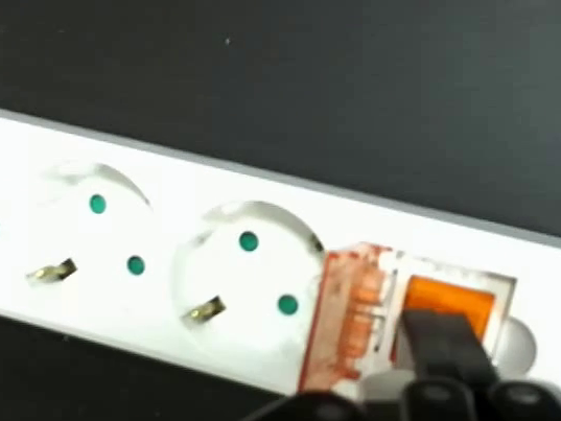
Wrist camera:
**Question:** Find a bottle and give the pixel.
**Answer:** no bottle visible

**Question:** Give the pixel coordinates of the orange switch.
**Answer:** <465, 299>

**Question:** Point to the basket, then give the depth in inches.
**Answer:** not in this picture

